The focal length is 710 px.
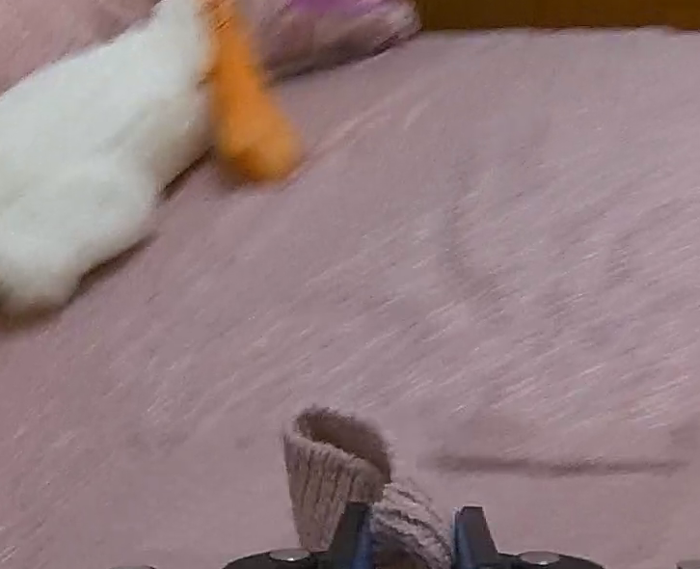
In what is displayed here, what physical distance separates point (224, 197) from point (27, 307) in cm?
24.8

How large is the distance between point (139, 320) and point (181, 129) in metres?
0.293

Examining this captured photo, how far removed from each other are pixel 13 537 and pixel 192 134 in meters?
0.529

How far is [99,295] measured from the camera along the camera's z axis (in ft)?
1.904

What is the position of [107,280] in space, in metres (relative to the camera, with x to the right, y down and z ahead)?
(-0.211, -0.007, 0.609)

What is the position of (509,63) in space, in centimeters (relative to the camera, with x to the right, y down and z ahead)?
(24.9, -36.0, 111.6)

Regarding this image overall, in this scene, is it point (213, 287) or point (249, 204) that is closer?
point (213, 287)

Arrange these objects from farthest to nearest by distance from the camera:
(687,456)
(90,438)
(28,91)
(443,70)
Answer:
(443,70), (28,91), (90,438), (687,456)

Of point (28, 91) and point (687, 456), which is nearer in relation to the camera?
point (687, 456)

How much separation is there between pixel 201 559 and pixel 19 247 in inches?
14.20

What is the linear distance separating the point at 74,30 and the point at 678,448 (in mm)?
853

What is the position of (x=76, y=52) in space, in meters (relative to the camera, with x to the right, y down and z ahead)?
(-0.350, -0.298, 0.848)

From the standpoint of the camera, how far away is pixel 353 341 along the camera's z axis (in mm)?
441

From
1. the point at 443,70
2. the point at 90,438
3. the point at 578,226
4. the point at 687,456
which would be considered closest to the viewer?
the point at 687,456

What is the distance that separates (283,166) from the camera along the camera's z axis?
29.26 inches

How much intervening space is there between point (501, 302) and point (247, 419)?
175 millimetres

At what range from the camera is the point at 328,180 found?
0.713 m

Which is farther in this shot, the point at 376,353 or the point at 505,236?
the point at 505,236

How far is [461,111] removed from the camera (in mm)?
862

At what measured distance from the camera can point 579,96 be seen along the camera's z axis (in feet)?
2.831

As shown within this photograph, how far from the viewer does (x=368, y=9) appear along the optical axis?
4.521 feet

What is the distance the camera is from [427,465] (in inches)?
12.81

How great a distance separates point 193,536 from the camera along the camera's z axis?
1.011ft
